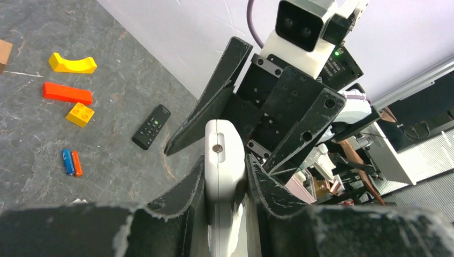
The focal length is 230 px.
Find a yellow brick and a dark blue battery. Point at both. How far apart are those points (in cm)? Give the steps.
Yellow brick: pixel (81, 113), depth ≈ 40.7 cm
Dark blue battery: pixel (67, 152), depth ≈ 36.3 cm
Offset in the image plane ≈ 6.5 cm
Depth offset = 40.7 − 36.3 = 4.4 cm
Total distance = √(offset in the image plane² + depth offset²) = √(6.5² + 4.4²) = 7.8 cm
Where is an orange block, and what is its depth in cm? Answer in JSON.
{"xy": [55, 91], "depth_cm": 40.0}
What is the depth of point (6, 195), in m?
0.29
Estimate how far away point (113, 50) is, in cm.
59.4
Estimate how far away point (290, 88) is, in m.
0.21
